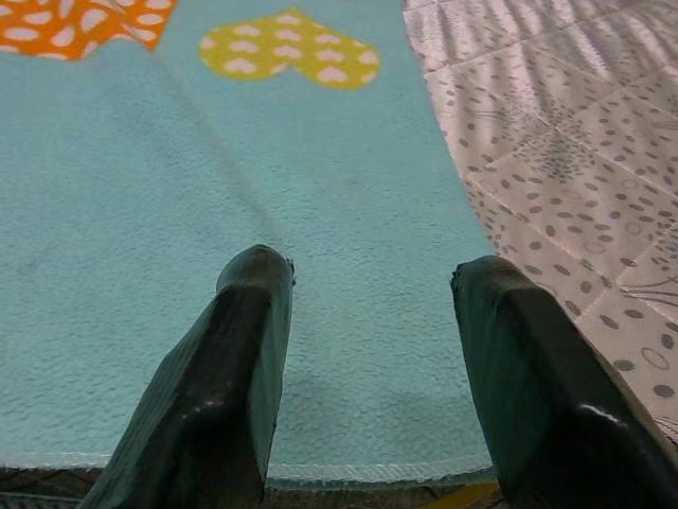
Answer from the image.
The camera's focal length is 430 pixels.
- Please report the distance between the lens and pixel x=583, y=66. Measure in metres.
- 0.377 m
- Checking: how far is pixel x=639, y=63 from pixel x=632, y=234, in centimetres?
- 25.5 cm
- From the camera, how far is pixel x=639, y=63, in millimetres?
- 399 mm
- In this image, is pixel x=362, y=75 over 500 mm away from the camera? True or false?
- false
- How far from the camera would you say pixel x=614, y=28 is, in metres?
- 0.448 m
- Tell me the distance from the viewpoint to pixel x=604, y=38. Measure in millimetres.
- 427 mm
